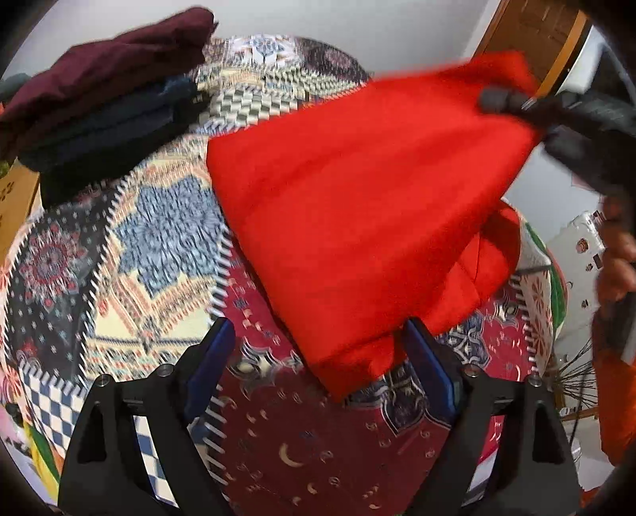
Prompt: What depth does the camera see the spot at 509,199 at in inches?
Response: The spot at 509,199 sits about 39.0 inches away.

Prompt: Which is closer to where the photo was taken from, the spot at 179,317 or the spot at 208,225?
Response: Closer: the spot at 179,317

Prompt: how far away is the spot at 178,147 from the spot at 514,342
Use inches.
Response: Somewhere around 15.7 inches.

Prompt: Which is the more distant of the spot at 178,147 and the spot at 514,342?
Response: My answer is the spot at 178,147.

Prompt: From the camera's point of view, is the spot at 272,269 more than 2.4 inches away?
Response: Yes.

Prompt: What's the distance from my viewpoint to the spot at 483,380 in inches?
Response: 2.4 inches from the camera.

